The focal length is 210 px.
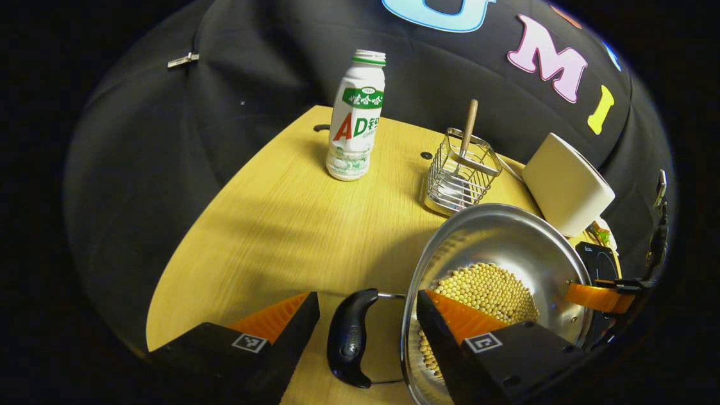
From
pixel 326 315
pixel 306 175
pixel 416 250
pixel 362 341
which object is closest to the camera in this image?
pixel 362 341

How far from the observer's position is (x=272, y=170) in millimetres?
285

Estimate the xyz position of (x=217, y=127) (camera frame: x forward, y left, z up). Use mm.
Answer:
(491, 447, 263)

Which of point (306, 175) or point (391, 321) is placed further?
point (306, 175)

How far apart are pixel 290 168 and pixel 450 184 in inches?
8.97

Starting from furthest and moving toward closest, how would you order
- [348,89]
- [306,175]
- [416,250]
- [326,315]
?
[306,175], [416,250], [348,89], [326,315]

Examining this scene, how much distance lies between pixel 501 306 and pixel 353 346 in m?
0.192

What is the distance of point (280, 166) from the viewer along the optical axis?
0.294 metres

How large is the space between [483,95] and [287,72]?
1.870 feet

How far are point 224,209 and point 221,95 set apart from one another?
1.627 feet

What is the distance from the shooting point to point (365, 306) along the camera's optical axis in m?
0.111

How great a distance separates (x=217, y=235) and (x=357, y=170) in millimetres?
201

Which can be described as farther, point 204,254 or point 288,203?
point 288,203

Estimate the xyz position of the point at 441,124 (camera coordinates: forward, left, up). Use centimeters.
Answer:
(56.3, -24.7, 27.3)

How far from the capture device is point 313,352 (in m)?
0.129

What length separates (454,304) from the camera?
11.1cm

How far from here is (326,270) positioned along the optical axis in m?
0.193

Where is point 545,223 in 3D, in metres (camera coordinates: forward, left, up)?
(0.181, -0.232, -0.030)

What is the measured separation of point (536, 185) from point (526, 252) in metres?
0.276

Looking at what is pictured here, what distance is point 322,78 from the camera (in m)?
0.458

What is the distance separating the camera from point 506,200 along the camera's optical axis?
1.103 feet

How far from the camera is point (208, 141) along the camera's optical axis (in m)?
0.496
